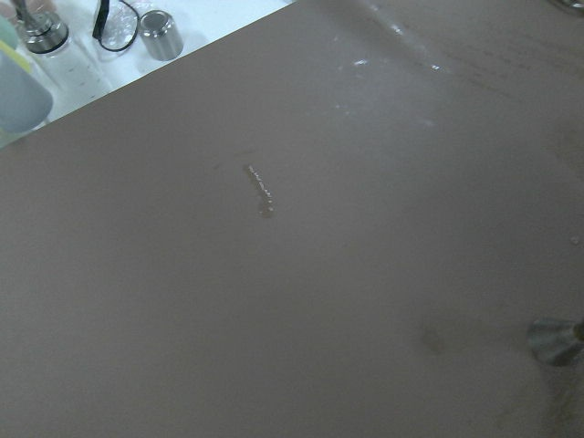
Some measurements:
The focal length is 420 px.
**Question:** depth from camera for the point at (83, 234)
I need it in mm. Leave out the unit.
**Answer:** 428

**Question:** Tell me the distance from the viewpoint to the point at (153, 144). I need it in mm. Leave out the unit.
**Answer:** 480

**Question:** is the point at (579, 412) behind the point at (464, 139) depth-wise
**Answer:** No.

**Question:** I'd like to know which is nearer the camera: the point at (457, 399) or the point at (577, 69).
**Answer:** point at (457, 399)

